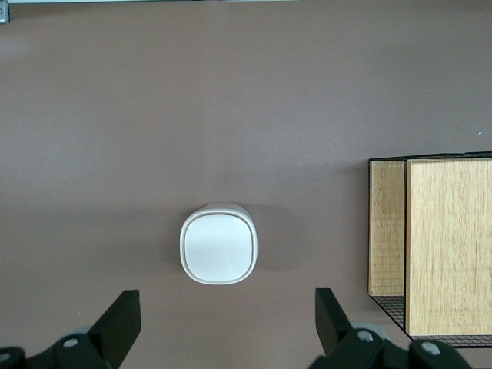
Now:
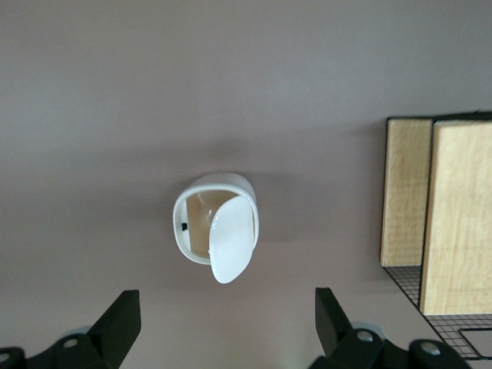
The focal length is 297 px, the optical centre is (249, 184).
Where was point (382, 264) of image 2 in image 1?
[370, 293]
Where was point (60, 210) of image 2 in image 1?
[68, 234]
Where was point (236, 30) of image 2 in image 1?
[241, 83]
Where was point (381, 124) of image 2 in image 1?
[364, 164]
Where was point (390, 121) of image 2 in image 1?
[372, 162]
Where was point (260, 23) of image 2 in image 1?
[262, 79]
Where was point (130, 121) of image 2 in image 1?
[144, 155]
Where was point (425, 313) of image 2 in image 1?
[410, 333]
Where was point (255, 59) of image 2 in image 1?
[256, 107]
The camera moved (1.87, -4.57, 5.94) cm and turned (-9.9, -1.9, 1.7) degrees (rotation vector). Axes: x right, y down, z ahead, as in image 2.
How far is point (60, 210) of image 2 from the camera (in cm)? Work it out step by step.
Same point in image 1: (68, 234)
Lens distortion: small
Without the rotation = (68, 234) rotated by (9.9, 1.9, -1.7) degrees = (85, 187)
Shift in x = 85 - 60 = 25 px
Pixels from centre = 85 - 249 = -164 px
Depth = (focal length · move right - pixels from centre · move ahead) / shift = (297 · 1.87 - (-164) · 5.94) / 25 = (555.39 - (-974.16)) / 25 = 1529.55 / 25 = 61.2 cm
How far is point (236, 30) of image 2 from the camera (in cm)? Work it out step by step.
Same point in image 1: (241, 83)
Lens distortion: small
Without the rotation = (241, 83) rotated by (9.9, 1.9, -1.7) degrees = (247, 22)
Shift in x = 247 - 236 = 11 px
Pixels from centre = 247 - 249 = -2 px
Depth = (focal length · move right - pixels from centre · move ahead) / shift = (297 · 1.87 - (-2) · 5.94) / 11 = (555.39 - (-11.88)) / 11 = 567.27 / 11 = 51.6 cm
